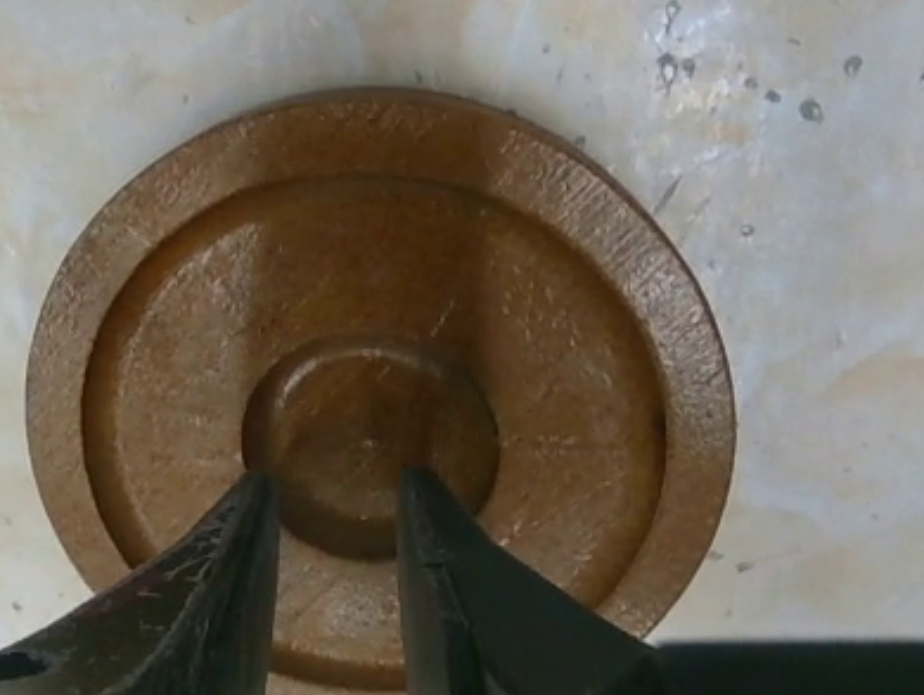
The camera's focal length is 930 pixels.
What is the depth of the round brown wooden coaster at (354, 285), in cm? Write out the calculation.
Real span ~ 10.9 cm
Edge pixels: (58, 530), (690, 273)
Apparent span = sqrt((690 - 58)**2 + (530 - 273)**2) = 682 px
Distance from the camera = focal length * real span / apparent span = 930 * 10.9 / 682 = 14.9 cm
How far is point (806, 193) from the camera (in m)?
0.133
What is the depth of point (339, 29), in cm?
13.1
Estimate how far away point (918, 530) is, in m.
0.152
